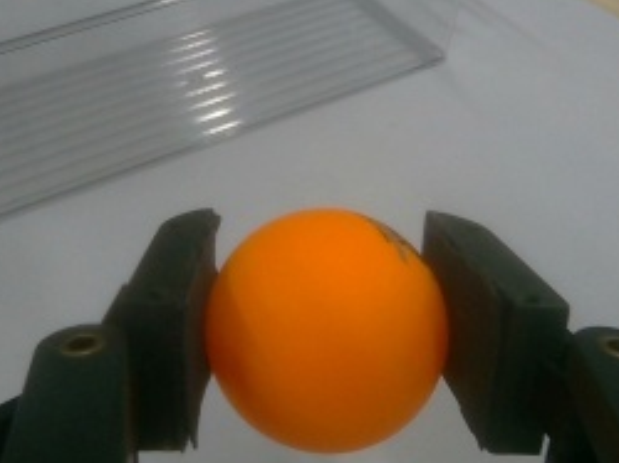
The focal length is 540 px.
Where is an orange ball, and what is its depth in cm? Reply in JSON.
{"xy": [325, 323], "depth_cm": 7.5}
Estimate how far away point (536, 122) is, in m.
0.25
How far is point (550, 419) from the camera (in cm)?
6.9
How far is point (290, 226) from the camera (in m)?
0.09
